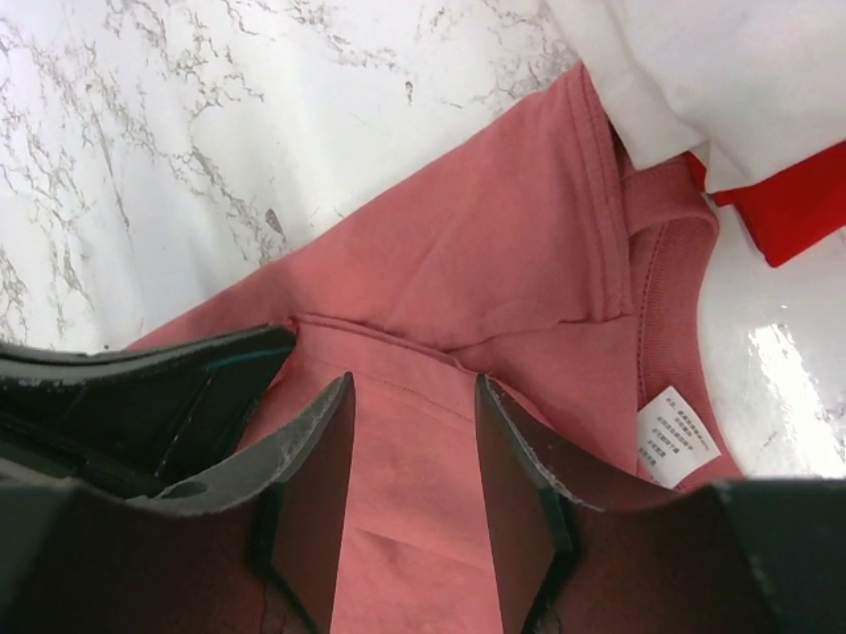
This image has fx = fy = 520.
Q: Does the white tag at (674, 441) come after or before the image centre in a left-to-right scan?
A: after
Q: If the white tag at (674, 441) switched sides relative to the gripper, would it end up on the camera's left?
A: yes
